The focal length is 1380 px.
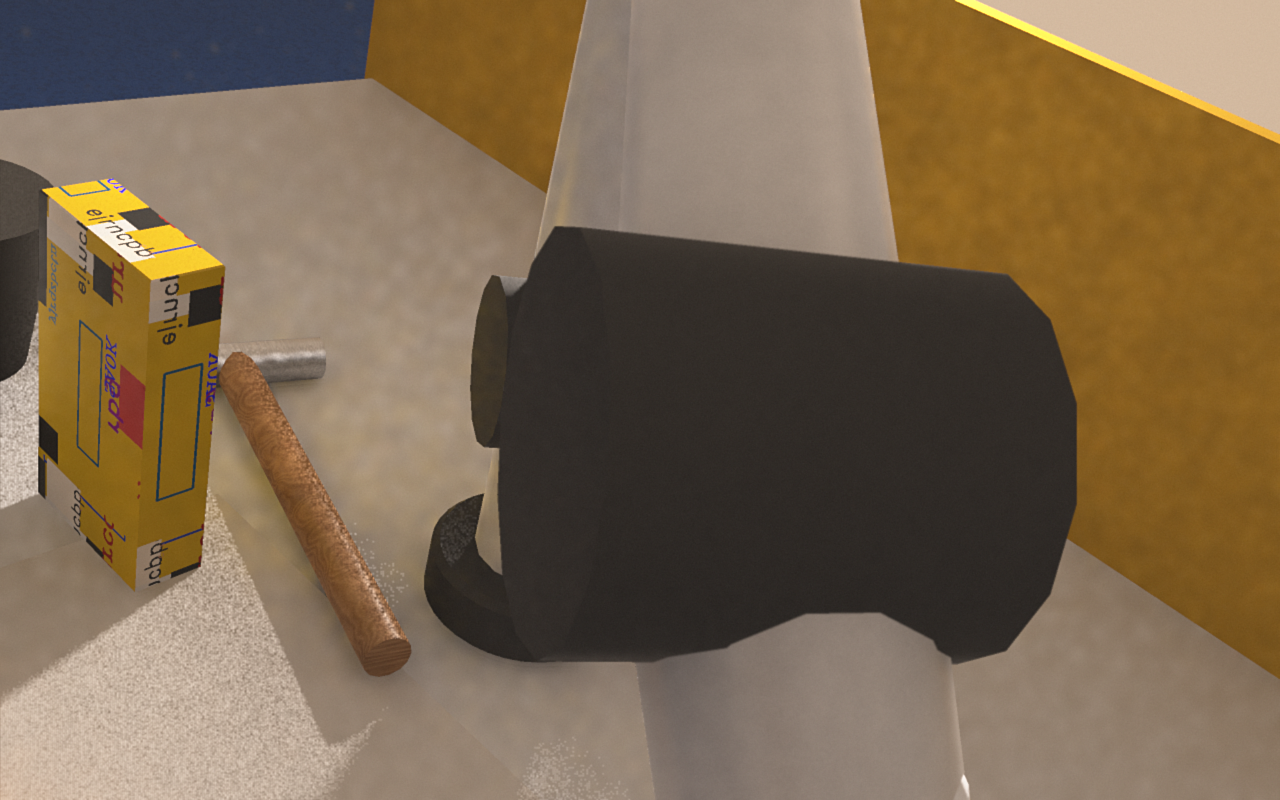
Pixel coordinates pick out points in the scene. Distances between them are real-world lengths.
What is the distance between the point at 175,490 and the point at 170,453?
0.079 feet

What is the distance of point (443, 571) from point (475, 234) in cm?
46.7

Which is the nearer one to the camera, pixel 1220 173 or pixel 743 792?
pixel 743 792

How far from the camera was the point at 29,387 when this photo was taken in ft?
2.654

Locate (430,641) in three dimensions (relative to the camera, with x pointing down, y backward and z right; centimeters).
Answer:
(12.4, -70.7, -10.8)

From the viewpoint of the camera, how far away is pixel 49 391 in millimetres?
691

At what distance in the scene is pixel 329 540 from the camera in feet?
2.350

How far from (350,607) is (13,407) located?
0.855ft

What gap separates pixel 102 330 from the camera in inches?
25.06

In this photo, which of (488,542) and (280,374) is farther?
(280,374)

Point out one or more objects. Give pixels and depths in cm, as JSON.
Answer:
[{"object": "hammer", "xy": [308, 493], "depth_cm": 74.4}]

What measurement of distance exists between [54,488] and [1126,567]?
0.656 meters

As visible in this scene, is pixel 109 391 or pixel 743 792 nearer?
pixel 743 792

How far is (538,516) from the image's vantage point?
0.872 ft

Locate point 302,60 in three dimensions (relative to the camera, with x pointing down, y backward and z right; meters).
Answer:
(-0.774, -3.137, -0.770)

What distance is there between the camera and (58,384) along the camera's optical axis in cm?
68.2

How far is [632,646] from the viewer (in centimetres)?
24.7

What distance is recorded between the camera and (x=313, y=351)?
86.7cm
